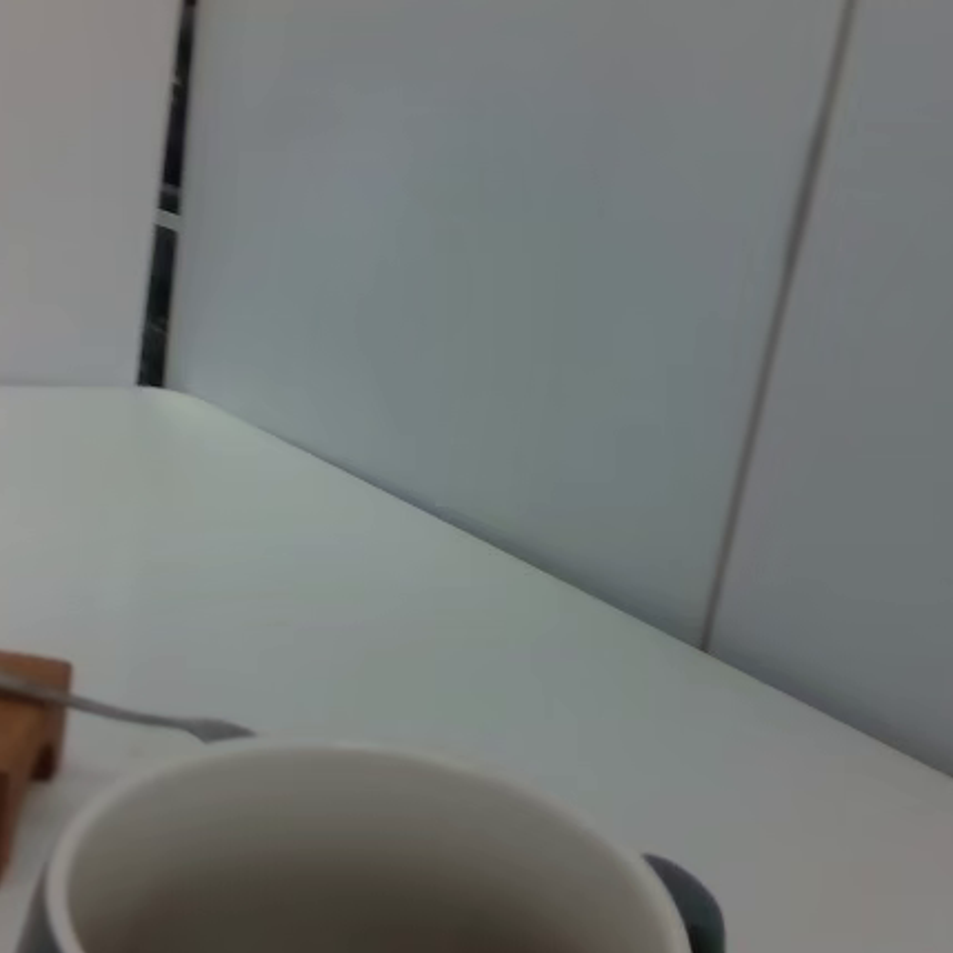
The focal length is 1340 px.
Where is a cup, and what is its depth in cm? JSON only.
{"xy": [269, 871], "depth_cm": 19.6}
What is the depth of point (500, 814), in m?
0.197
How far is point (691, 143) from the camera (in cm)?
53.3
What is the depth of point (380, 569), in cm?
56.7
